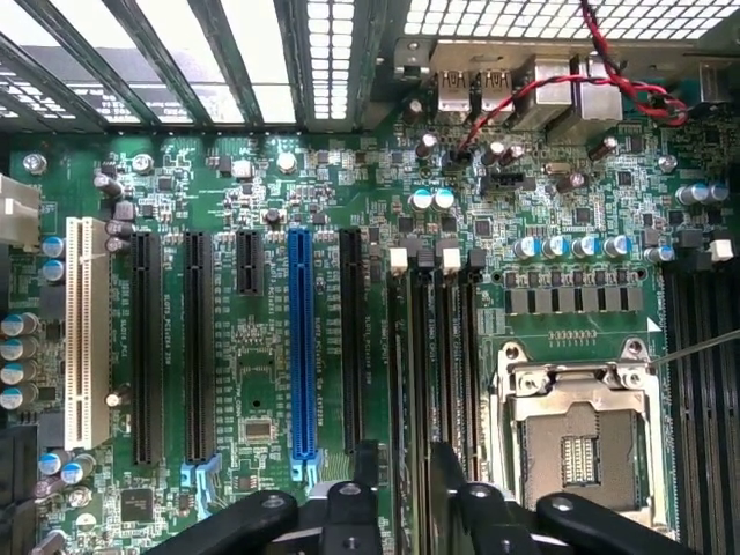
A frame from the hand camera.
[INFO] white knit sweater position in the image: can't see any white knit sweater
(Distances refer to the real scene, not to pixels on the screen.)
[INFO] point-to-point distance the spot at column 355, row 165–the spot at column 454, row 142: 4.4 cm
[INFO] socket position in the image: column 574, row 445
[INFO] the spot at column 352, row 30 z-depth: 12.3 cm
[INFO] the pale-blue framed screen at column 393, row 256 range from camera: not in frame
